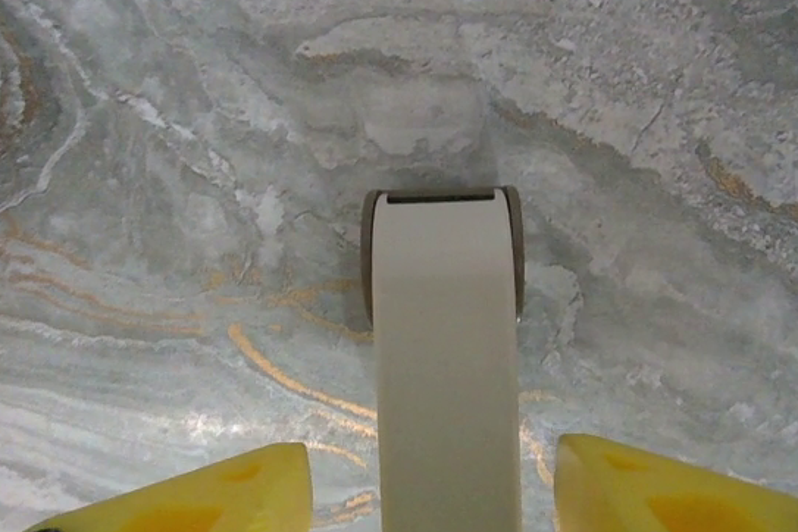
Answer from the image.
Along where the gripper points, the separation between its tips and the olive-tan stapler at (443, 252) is 15 mm.
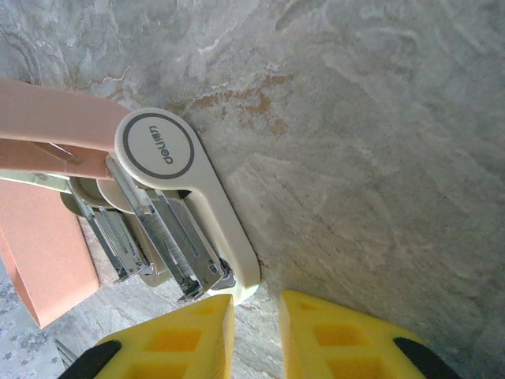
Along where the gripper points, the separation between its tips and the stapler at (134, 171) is 7 mm.
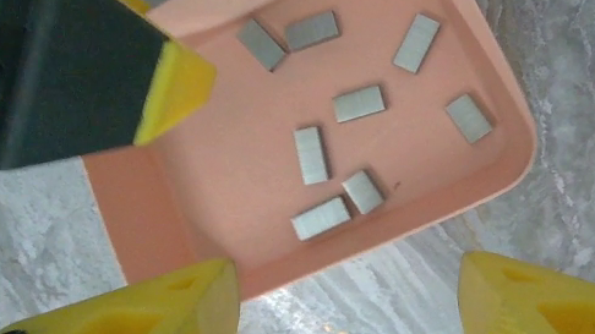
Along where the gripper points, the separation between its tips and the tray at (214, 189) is 132 mm.
